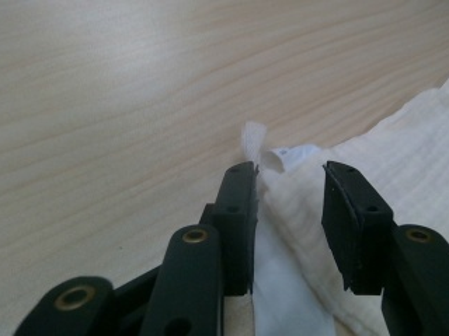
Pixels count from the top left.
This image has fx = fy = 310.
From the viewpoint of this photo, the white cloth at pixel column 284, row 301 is 106 millimeters away.
